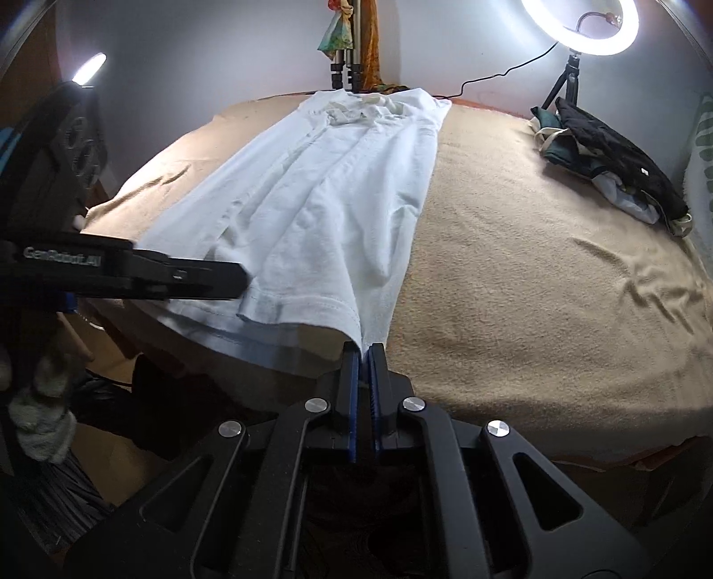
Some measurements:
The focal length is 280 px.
[request] Camera-wise, the surface at [471, 437] or the surface at [423, 243], which is closer?
[reply] the surface at [471, 437]
[request] At what distance from the camera does the surface at [302, 99] appear (mm)?
[reply] 483 mm
[request] Which is closer to the camera if you compare the surface at [248, 208] and the surface at [259, 286]?
[reply] the surface at [259, 286]
[request] which of the surface at [157, 254] and the surface at [401, 191] does the camera see from farther away
[reply] the surface at [401, 191]
[request] What's the distance between the surface at [157, 254] and the surface at [259, 286] (mm)?
[reply] 65 mm
